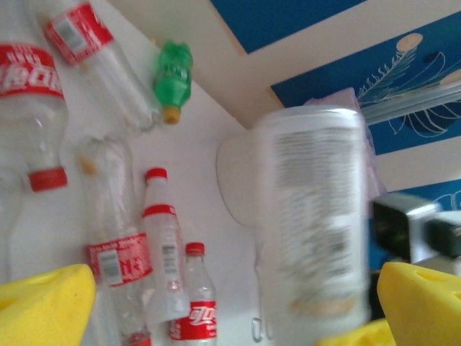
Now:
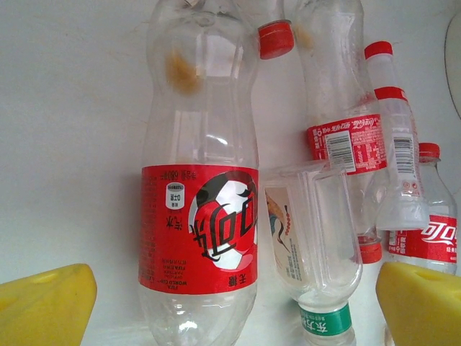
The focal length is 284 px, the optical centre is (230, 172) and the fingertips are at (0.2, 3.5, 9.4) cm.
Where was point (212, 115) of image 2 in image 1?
out of view
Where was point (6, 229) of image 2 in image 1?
out of view
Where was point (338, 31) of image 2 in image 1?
[110, 172]
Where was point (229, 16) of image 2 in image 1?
out of view
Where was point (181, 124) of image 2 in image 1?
out of view
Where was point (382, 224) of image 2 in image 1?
[151, 320]
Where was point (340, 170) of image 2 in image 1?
[110, 282]
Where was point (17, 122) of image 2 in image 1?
out of view
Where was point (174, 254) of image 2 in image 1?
out of view
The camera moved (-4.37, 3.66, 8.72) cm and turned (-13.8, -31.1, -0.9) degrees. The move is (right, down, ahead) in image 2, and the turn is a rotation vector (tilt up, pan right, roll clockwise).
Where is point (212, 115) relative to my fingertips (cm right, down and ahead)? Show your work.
Match in image 1: out of view, so can't triangulate
Estimated depth ≈ 15.4 cm
Right of the camera = (x − centre x) × depth ÷ focal length = (212 − 230) × 15.4 ÷ 284 = -1.0 cm
Down from the camera = (y − centre y) × depth ÷ focal length = (115 − 172) × 15.4 ÷ 284 = -3.1 cm
From the fingertips = (right, down, depth) − fingertips = (-1.0, -3.1, 15.4) − (0.2, 3.5, 9.4) = (-1.2, -6.6, 6.0) cm
Would closing now pinch that exact spot? no
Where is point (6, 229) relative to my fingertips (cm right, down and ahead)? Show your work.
Match in image 1: out of view, so can't triangulate
Estimated depth ≈ 15.2 cm
Right of the camera ≈ -12.2 cm
Down from the camera ≈ 3.1 cm
From the fingertips = (right, down, depth) − fingertips = (-12.2, 3.1, 15.2) − (0.2, 3.5, 9.4) = (-12.4, -0.4, 5.8) cm
Would closing now pinch that exact spot? no
